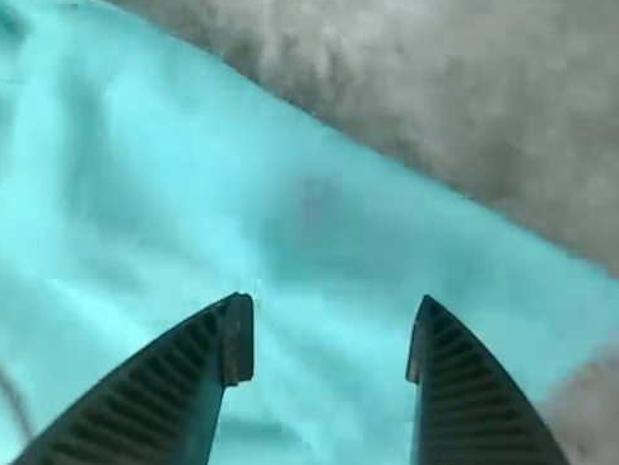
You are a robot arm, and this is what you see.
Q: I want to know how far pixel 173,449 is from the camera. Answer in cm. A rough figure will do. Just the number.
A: 9
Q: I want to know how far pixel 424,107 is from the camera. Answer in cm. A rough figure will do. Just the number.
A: 13
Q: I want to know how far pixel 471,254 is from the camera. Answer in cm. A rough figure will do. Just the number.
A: 14
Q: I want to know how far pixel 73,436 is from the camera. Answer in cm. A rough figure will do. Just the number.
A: 9
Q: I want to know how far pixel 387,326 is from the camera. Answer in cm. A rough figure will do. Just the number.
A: 15
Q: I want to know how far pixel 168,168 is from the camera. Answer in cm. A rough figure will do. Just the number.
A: 13
